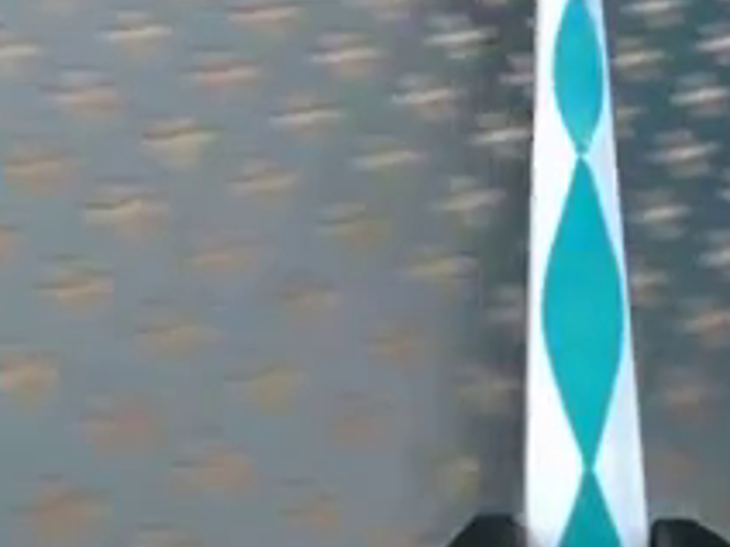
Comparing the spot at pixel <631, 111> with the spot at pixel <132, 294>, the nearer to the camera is the spot at pixel <132, 294>.
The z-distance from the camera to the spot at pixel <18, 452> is 11 cm.
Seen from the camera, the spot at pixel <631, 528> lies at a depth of 10 cm.
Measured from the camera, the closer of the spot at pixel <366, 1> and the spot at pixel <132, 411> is the spot at pixel <132, 411>.
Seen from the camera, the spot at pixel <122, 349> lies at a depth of 12 cm.
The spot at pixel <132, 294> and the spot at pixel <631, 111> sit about 7 cm from each other.
